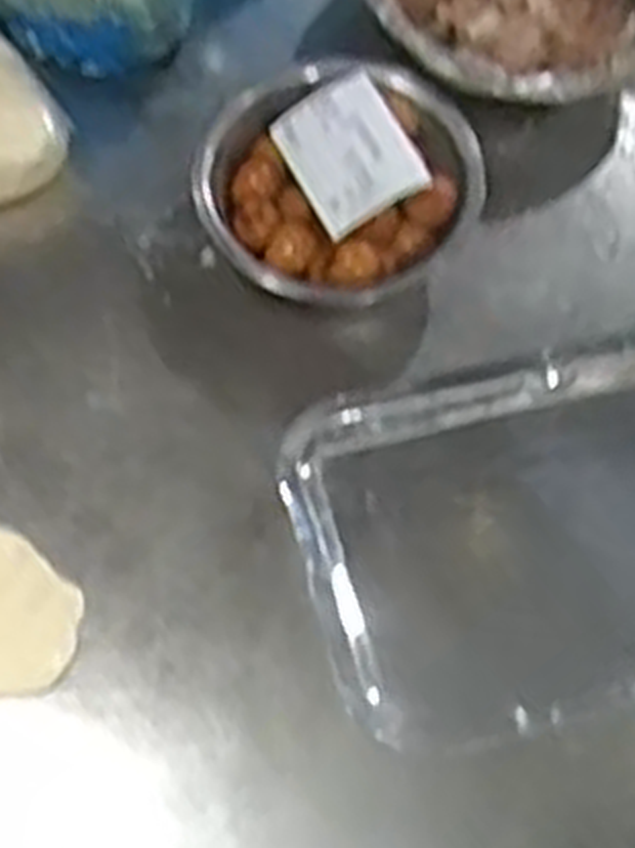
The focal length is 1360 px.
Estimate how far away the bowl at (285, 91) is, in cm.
70.3
